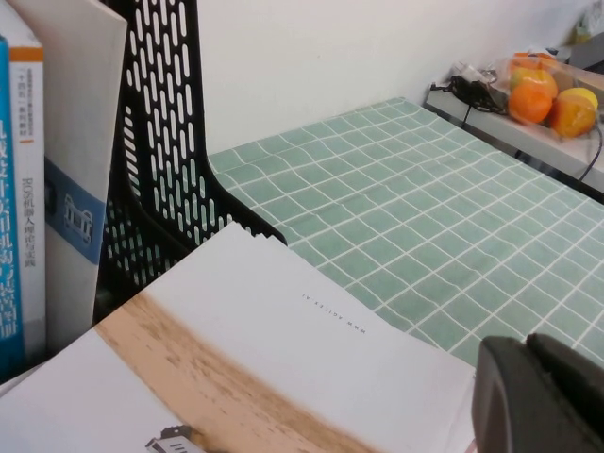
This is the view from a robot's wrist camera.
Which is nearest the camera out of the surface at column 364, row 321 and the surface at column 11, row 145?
surface at column 11, row 145
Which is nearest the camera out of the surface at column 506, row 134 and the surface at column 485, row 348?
surface at column 485, row 348
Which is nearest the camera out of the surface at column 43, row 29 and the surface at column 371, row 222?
surface at column 43, row 29
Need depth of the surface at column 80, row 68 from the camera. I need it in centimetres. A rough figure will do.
28
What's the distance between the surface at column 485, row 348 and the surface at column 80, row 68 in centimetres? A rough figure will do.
24
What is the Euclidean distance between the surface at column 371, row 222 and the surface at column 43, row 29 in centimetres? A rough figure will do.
49
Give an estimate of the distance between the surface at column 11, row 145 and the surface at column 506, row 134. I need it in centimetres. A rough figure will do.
89
